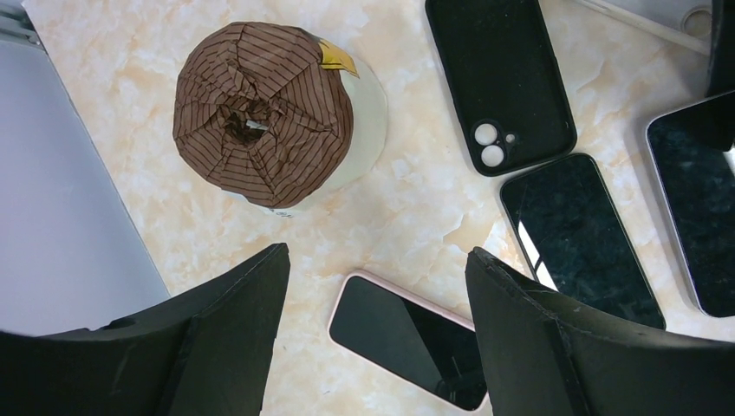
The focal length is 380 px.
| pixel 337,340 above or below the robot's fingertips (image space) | Below. |
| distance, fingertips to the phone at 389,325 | 20 centimetres. |
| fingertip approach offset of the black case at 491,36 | 20 centimetres. |
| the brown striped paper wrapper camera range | 22 centimetres. |
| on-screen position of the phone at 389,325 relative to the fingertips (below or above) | Below. |
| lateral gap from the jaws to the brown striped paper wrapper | Left by 6 centimetres. |
